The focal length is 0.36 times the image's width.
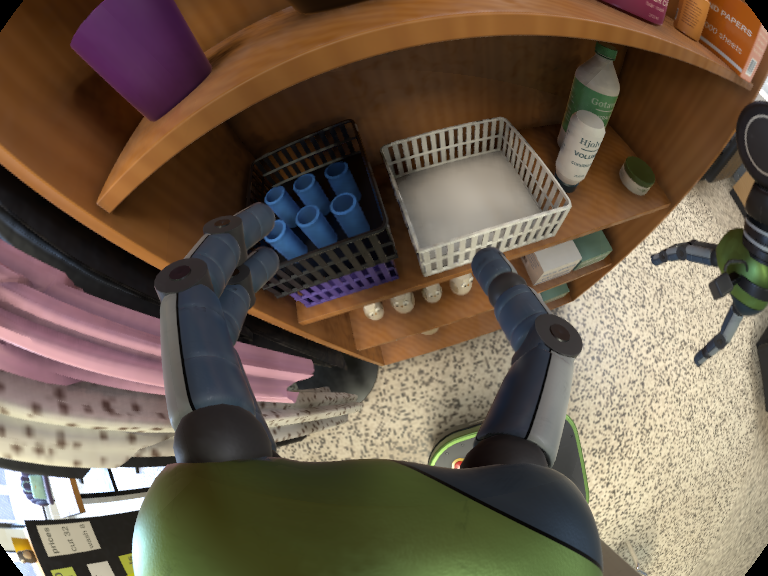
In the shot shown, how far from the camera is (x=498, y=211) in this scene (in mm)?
405

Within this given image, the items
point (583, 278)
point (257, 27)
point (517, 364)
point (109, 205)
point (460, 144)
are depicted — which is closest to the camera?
point (517, 364)

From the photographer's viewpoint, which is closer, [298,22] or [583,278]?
[298,22]

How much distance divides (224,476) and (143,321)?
0.23m

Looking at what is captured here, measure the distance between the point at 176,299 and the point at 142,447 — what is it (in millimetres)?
281

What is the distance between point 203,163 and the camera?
259mm

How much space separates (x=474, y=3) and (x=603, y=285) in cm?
127.2

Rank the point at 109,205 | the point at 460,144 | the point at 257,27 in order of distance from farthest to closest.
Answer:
1. the point at 460,144
2. the point at 257,27
3. the point at 109,205

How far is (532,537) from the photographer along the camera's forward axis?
2.3 centimetres

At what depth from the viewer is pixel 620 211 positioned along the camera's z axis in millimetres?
358

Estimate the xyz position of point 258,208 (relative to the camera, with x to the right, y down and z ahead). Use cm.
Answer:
(-5.3, -3.4, 10.7)

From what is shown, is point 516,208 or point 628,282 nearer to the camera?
point 516,208

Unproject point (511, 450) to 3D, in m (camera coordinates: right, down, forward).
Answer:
(0.027, 0.034, 0.048)

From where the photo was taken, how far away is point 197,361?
0.144 feet

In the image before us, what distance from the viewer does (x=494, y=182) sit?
425 mm

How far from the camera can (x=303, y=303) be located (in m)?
0.40

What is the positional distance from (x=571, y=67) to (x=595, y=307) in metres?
0.97

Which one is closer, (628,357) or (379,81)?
(379,81)

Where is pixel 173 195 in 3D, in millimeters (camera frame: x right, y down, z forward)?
(-202, -89, 203)

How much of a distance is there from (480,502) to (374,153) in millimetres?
521

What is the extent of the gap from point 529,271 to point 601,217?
292mm

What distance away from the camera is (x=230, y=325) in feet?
0.29

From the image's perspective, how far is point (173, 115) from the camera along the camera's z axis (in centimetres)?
11.4
